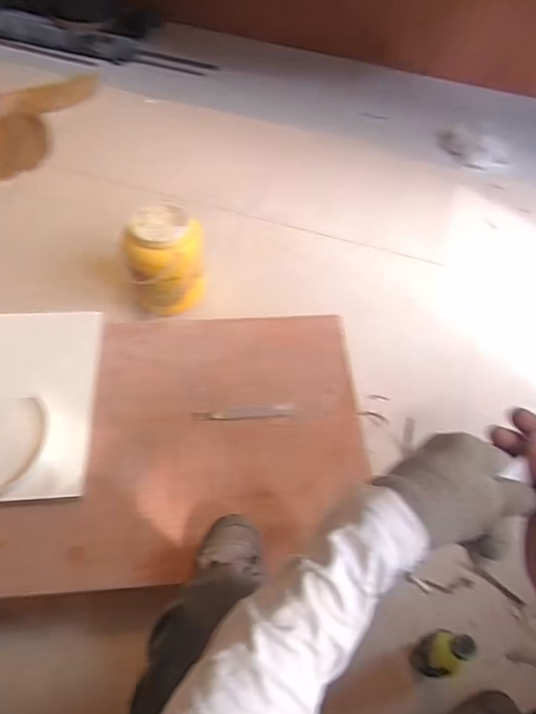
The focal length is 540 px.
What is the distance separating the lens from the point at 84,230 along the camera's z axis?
1.666 metres

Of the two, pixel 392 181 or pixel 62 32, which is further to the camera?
pixel 62 32

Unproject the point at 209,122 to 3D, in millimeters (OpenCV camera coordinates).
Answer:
(-179, -711, 1643)

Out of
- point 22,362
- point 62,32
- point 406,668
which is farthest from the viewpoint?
point 62,32

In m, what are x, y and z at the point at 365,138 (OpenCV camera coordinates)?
(0.278, -0.626, 1.547)

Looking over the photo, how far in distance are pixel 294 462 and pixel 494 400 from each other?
44.8cm

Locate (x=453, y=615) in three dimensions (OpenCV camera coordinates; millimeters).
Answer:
(305, 426, 891)

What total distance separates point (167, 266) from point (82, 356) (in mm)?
231

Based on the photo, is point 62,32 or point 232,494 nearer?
point 232,494

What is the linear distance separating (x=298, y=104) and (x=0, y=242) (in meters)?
0.972

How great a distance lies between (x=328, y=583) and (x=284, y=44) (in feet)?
5.833

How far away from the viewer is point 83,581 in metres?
0.793

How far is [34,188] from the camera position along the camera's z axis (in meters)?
1.565

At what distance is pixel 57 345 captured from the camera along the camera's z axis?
0.977 meters

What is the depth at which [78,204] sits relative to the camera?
1626 mm

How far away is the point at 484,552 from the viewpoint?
1.298 ft

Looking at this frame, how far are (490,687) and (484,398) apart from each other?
1.668ft

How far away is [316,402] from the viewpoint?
0.959 m

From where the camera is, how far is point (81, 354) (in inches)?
37.97

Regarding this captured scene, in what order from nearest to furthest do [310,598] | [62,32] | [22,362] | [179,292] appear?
[310,598]
[22,362]
[179,292]
[62,32]

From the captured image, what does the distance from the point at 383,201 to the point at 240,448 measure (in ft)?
2.900

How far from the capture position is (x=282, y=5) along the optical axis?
163.4 cm

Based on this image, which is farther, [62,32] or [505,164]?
[62,32]
